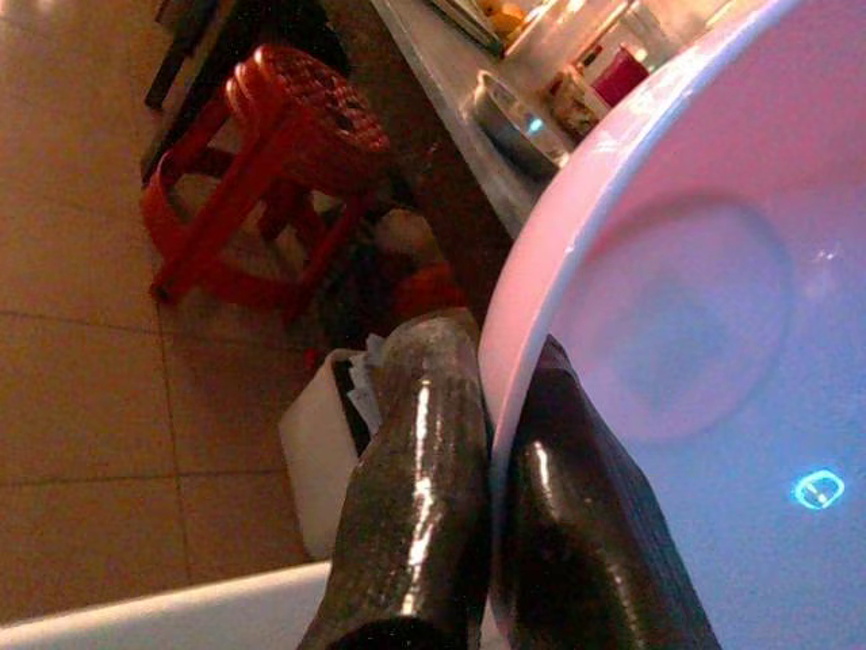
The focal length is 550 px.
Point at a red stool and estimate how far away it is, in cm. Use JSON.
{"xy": [314, 136], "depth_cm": 86.8}
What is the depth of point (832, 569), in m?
0.135
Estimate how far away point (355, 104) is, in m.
1.009
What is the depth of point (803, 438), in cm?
14.2
